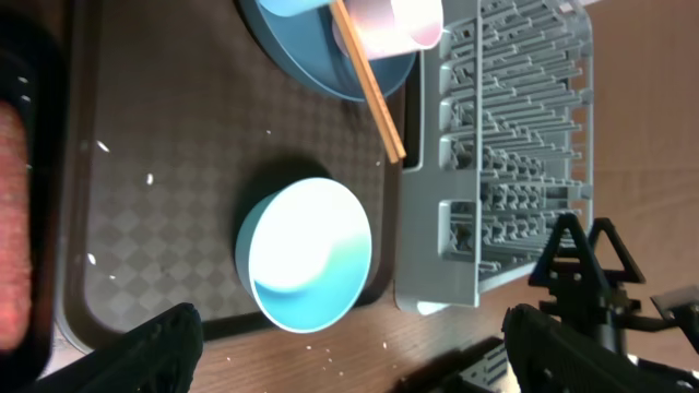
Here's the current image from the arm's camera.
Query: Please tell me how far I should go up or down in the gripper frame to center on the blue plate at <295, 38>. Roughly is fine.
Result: Up by 61 mm
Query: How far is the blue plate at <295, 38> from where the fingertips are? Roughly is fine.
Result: Roughly 284 mm
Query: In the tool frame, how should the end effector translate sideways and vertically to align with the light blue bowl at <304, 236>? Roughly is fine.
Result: Left by 43 mm, down by 101 mm
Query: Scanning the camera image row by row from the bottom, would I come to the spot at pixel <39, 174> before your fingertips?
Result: No
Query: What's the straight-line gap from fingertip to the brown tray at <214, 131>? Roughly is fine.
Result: Roughly 217 mm
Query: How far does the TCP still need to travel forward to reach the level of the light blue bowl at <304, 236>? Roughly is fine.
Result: Roughly 203 mm
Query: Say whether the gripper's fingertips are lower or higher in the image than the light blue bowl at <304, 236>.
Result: Lower
